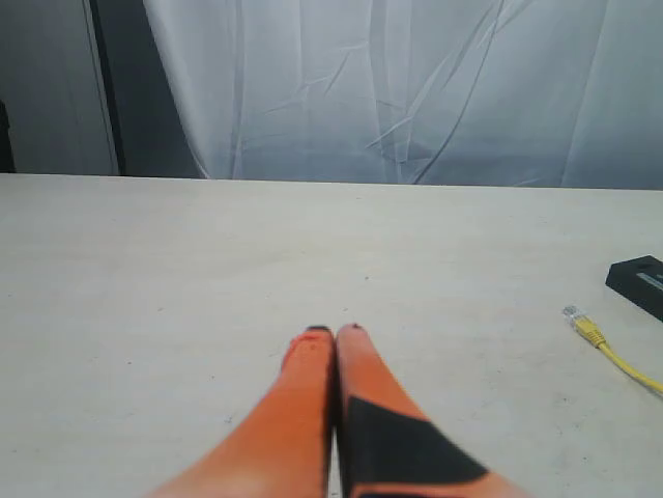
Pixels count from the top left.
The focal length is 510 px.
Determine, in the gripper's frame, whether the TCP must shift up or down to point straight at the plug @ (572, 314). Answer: down
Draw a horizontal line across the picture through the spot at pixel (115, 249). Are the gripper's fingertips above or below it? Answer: below
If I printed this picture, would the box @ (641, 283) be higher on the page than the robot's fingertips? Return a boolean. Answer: true
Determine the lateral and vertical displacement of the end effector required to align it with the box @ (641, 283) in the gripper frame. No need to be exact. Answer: right 282 millimeters; down 142 millimeters
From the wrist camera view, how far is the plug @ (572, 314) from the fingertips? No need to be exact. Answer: approx. 402 millimeters
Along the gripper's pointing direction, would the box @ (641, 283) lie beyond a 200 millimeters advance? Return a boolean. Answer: true
